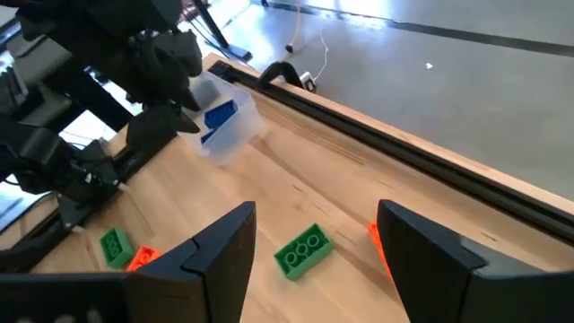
Prompt: The green block @ (x=308, y=249) width?
Response: 0.036 meters

Prompt: Estimate how far from the lens the green block @ (x=308, y=249) is.
Response: 0.335 meters

